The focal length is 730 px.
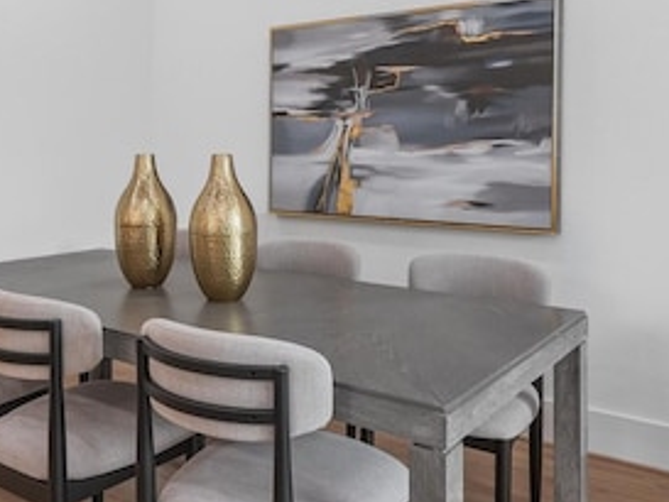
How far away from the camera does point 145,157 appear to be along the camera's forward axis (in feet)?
7.58

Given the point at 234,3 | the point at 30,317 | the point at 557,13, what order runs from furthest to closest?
the point at 234,3 > the point at 557,13 > the point at 30,317

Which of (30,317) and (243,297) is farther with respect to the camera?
(243,297)

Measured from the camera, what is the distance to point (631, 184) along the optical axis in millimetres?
2766

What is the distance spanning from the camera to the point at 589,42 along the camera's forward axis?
9.12 feet

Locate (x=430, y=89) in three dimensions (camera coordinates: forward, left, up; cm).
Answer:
(310, -41, 71)

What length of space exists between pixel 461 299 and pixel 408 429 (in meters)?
0.88

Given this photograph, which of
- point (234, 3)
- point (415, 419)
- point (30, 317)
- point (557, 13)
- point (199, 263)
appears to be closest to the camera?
point (415, 419)

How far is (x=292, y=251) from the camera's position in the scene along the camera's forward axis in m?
2.84

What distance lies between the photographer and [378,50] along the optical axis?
127 inches

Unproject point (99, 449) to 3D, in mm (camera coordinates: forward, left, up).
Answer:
(1847, 587, -476)

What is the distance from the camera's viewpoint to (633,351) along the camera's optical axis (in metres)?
2.86

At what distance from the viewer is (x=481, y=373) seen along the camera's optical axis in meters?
1.53

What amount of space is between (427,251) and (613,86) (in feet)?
3.42

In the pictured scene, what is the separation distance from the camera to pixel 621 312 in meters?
2.86

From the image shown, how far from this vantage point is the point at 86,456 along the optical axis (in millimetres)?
1822

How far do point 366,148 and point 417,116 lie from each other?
1.01 ft

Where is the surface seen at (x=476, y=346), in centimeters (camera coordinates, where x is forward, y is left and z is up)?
(173, -32, -20)

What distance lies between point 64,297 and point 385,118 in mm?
1672

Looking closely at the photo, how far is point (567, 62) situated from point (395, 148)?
805 mm

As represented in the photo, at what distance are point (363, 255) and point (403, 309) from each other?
1387 mm

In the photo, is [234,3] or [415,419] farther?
[234,3]

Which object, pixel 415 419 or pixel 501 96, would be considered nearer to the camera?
pixel 415 419
